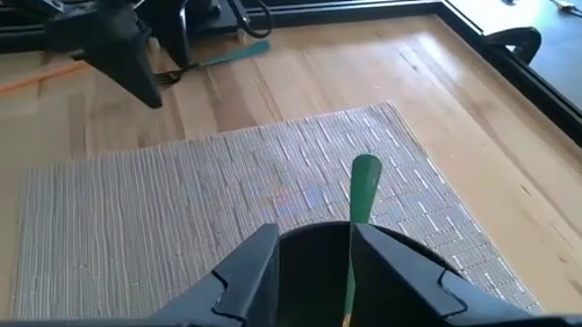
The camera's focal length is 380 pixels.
From the camera's viewpoint, the closer of the surface at column 559, row 188 and the surface at column 397, row 259 is the surface at column 397, row 259.
With the surface at column 185, row 114 set to zero depth, the surface at column 337, row 70 sits at 7.7 cm.
Looking at the surface at column 482, row 129 and the surface at column 223, row 239, the one further back is the surface at column 482, row 129.
